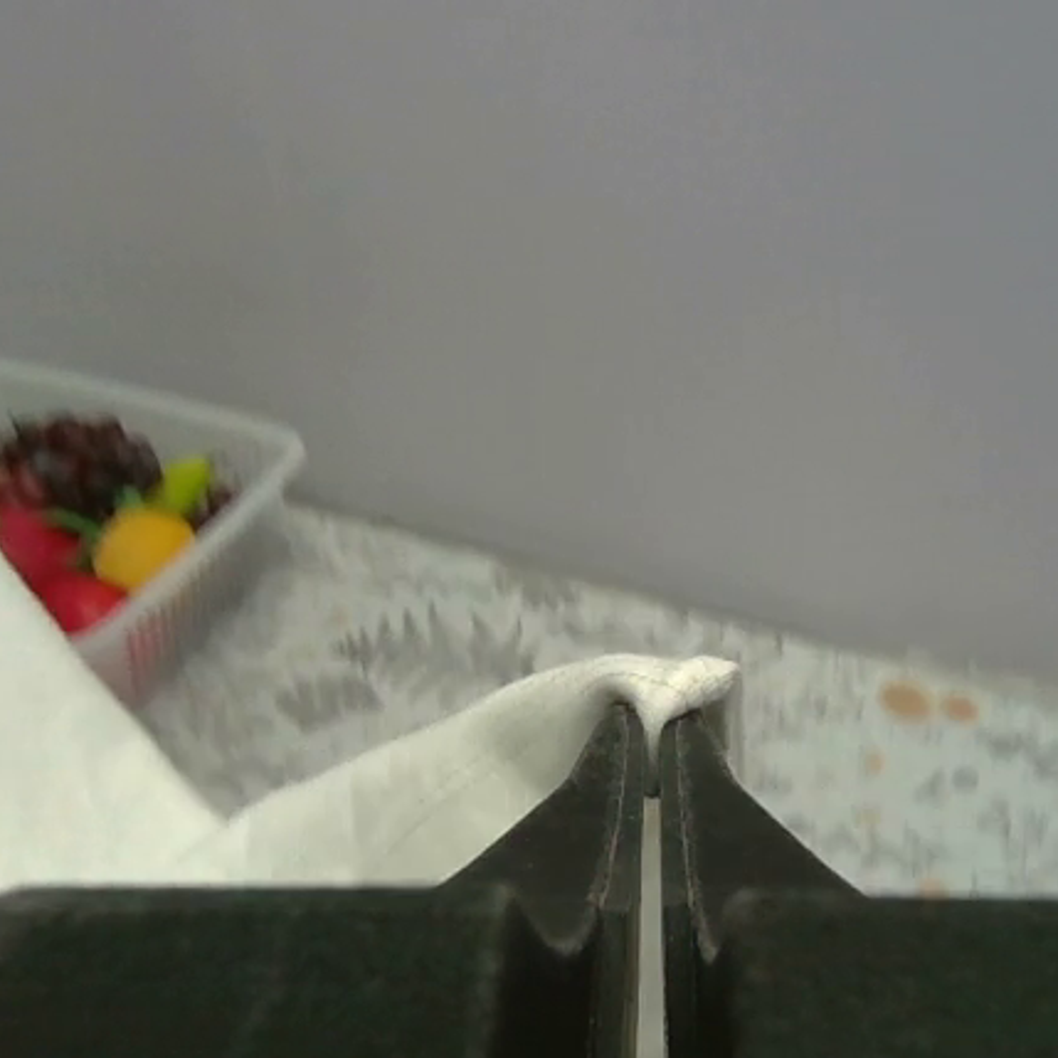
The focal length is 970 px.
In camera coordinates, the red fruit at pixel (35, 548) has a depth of 640 mm.
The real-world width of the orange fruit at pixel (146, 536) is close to 59 mm.
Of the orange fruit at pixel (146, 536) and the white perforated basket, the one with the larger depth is the white perforated basket.
